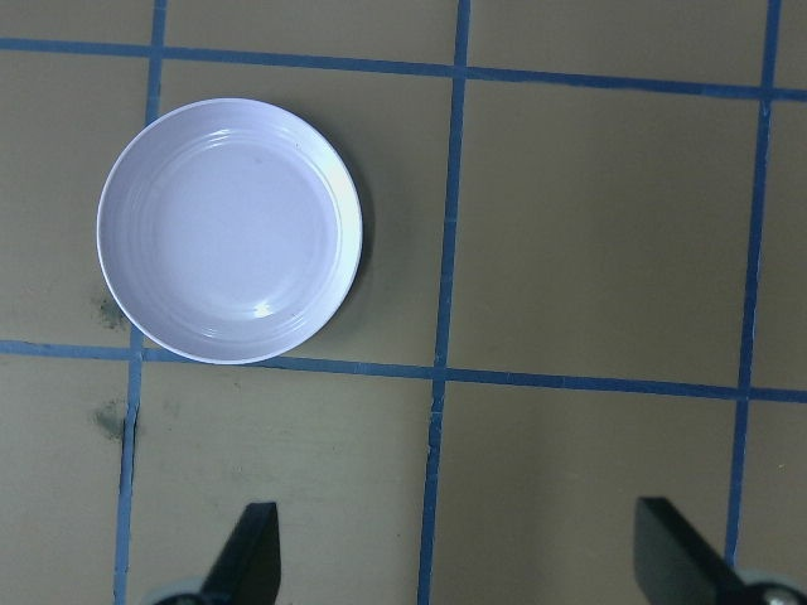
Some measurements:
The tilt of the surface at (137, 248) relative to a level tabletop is 27 deg.
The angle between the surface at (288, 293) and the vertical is 85 deg.
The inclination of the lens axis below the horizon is 89 deg.
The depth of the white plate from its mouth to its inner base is 2.2 centimetres.
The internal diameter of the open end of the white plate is 18.8 centimetres.
